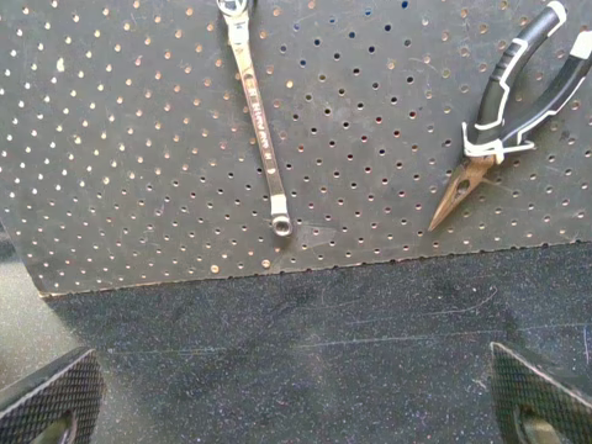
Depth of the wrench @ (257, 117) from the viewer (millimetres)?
312 mm
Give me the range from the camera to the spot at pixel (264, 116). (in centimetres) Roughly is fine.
31 cm
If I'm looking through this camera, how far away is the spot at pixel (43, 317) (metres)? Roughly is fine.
0.39 m
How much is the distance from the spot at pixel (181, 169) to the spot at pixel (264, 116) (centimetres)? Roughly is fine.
9 cm
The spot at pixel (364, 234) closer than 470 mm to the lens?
Yes
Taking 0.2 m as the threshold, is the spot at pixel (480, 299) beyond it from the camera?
Yes
